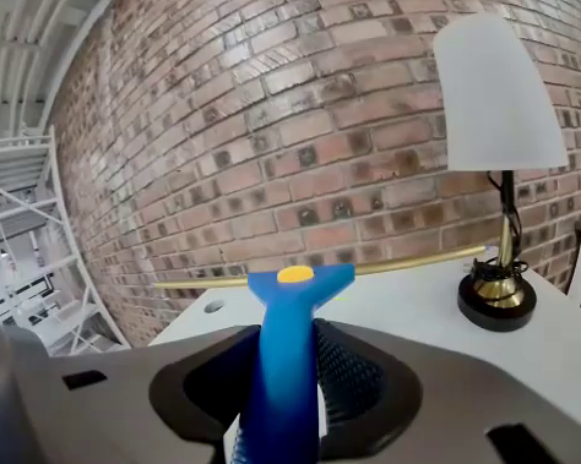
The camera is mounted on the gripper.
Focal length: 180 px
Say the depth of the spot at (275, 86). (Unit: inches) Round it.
13 in, roughly.
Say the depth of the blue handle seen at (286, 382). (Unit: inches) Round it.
3 in, roughly.
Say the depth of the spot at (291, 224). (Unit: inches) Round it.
17 in, roughly.
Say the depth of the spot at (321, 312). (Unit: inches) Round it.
13 in, roughly.
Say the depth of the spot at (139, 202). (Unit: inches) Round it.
22 in, roughly.
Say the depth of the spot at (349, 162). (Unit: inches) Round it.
14 in, roughly.
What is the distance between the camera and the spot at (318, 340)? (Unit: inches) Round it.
4 in or so.
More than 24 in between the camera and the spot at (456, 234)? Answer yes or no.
no
